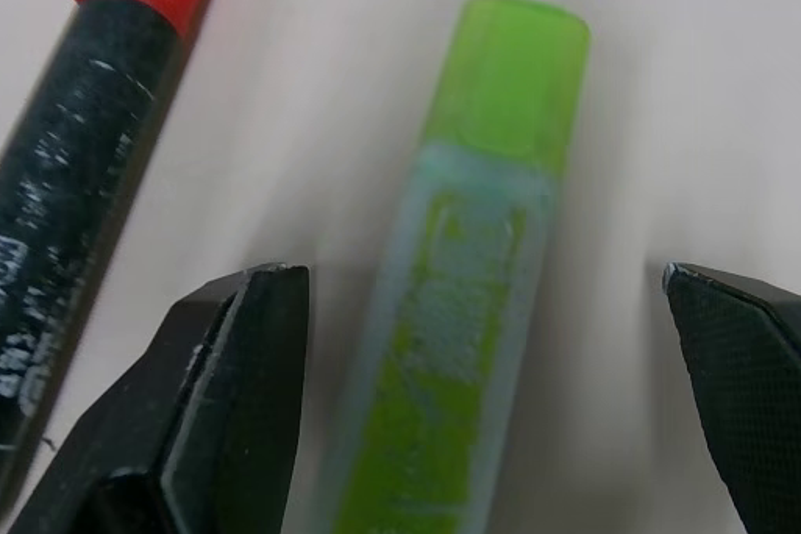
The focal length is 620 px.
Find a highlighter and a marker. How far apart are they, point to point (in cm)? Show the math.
Highlighter: at (473, 316), depth ≈ 8.5 cm
Marker: at (52, 203), depth ≈ 9.1 cm
Offset across the image ≈ 6.4 cm
Depth offset = 9.1 − 8.5 = 0.6 cm
Straight-line distance = √(offset across the image² + depth offset²) = √(6.4² + 0.6²) = 6.4 cm
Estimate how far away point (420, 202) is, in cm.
9.2
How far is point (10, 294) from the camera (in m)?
0.086
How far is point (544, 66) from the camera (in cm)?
9.9
